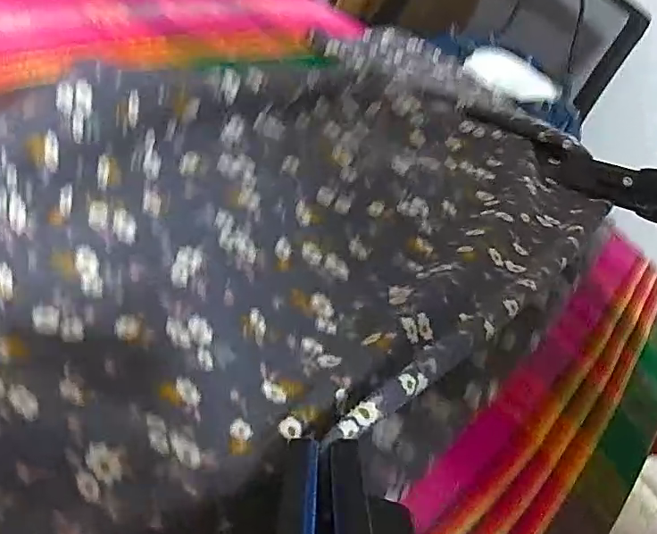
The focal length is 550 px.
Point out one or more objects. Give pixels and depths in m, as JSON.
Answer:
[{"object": "grey floral cotton garment", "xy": [19, 310], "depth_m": 0.125}]

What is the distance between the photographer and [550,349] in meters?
0.219

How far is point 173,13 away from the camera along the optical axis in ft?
1.126

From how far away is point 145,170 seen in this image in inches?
7.05

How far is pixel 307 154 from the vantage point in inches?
8.80

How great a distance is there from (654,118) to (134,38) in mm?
907

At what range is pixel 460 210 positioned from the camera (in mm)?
248

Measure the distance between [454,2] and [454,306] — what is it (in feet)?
2.901

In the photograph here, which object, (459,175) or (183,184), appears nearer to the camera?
(183,184)

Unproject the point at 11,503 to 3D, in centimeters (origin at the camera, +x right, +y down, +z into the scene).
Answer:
(-6.9, 5.0, 9.6)

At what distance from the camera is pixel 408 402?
0.160m

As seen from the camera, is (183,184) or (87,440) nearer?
(87,440)

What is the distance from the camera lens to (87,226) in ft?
0.504

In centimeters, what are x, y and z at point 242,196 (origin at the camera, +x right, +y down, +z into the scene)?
(-3.0, -2.5, 19.1)

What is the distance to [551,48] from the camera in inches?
32.67

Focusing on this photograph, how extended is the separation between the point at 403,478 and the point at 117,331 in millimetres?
88

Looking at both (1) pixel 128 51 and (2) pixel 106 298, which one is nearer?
(2) pixel 106 298

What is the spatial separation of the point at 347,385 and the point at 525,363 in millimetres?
92
